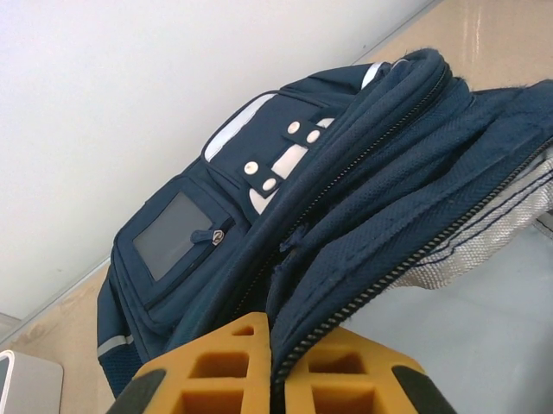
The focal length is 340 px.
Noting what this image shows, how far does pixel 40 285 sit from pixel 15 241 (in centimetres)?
8.9

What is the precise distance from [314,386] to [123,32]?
419mm

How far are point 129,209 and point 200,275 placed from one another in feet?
0.826

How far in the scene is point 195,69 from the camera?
43.5 centimetres

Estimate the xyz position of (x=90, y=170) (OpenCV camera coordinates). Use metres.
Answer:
(-0.236, -0.047, 0.434)

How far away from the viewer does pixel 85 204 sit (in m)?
0.457

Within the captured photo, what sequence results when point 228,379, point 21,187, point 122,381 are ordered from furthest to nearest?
point 21,187
point 122,381
point 228,379

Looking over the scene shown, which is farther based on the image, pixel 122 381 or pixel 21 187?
pixel 21 187

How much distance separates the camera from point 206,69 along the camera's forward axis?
1.452ft

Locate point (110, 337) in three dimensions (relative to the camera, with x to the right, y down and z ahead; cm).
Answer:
(-15.1, 12.1, 31.0)

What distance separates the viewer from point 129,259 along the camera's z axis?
348mm

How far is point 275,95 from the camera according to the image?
412 millimetres

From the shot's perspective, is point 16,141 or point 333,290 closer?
point 333,290

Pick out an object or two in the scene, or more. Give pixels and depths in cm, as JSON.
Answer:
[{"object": "backpack", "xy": [259, 198], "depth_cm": 31.5}]

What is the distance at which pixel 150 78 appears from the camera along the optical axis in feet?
1.350

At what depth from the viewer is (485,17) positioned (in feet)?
1.451

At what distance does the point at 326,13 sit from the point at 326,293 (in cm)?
52.9

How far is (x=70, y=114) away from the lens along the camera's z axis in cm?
38.6
